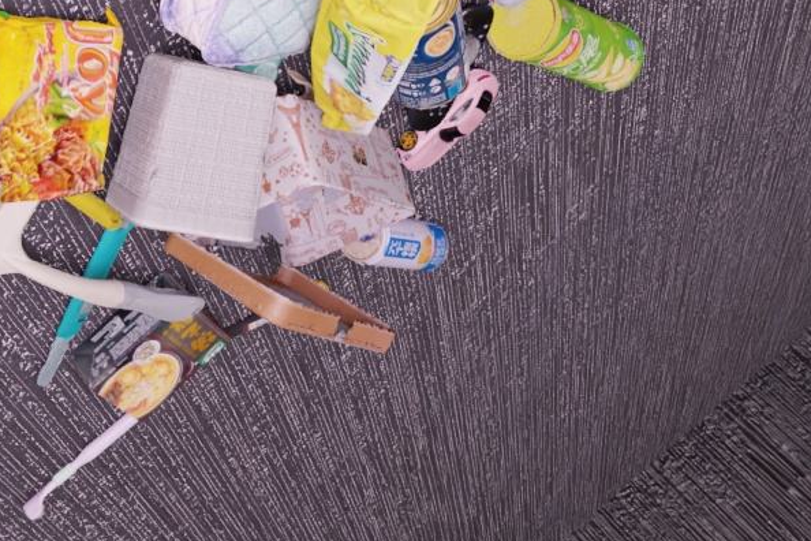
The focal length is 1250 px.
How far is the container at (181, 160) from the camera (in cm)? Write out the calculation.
Opposite edges: (214, 67), (177, 234)
Real size across the line of sight ≈ 12.0 cm
Size in the image = √((214 - 177)² + (234 - 67)²) = 171 px
Distance = focal length × real size / size in the image = 1250 × 12.0 / 171 = 87.7 cm
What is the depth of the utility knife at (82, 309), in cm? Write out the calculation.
Opposite edges: (122, 220), (40, 387)
Real size across the line of sight ≈ 15.2 cm
Size in the image = √((122 - 40)² + (387 - 220)²) = 186 px
Distance = focal length × real size / size in the image = 1250 × 15.2 / 186 = 102.2 cm
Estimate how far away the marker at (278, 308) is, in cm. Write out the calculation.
Opposite edges: (217, 285), (339, 332)
Real size across the line of sight ≈ 12.9 cm
Size in the image = √((339 - 217)² + (332 - 285)²) = 131 px
Distance = focal length × real size / size in the image = 1250 × 12.9 / 131 = 123.1 cm
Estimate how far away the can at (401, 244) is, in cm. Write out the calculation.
Opposite edges: (343, 247), (447, 257)
Real size across the line of sight ≈ 10.5 cm
Size in the image = √((447 - 343)² + (257 - 247)²) = 104 px
Distance = focal length × real size / size in the image = 1250 × 10.5 / 104 = 126.2 cm
